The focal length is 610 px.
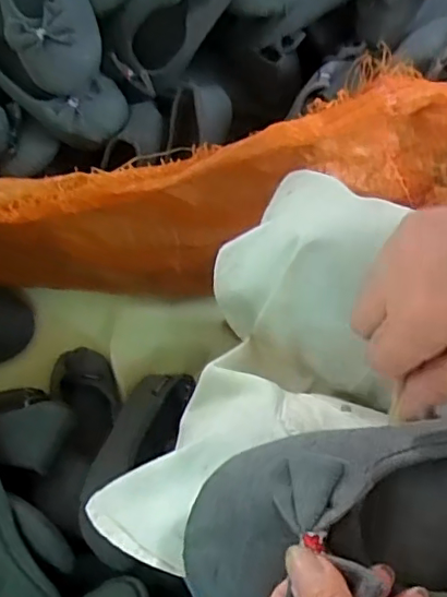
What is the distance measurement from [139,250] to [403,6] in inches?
16.61

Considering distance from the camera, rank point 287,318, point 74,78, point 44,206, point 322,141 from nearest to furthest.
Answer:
point 287,318
point 322,141
point 44,206
point 74,78

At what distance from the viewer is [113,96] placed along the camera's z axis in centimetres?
74.7

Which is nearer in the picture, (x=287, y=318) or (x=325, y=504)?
(x=325, y=504)

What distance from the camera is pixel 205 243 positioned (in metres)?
0.683

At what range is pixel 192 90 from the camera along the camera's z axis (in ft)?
2.395

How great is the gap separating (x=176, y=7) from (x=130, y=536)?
557 millimetres

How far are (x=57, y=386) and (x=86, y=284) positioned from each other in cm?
13.5

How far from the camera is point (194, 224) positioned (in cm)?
65.9

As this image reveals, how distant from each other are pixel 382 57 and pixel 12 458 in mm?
551

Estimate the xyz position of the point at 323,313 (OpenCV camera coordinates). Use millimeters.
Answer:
(67, 10, 405)

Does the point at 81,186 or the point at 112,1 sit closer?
the point at 81,186

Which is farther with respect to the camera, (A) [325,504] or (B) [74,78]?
(B) [74,78]

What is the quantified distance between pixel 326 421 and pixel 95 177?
356 mm

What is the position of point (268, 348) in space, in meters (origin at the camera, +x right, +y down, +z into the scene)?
(0.036, 0.039, 0.482)

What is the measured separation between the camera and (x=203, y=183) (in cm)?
61.0

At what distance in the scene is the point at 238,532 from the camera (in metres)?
0.299

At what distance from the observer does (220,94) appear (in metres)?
0.762

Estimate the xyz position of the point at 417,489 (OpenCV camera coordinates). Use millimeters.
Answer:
(101, 99, 316)

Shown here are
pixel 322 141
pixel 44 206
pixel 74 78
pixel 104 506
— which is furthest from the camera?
pixel 74 78

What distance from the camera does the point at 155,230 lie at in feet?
2.191

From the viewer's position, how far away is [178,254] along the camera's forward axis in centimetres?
69.8

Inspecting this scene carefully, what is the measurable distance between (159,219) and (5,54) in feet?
0.947
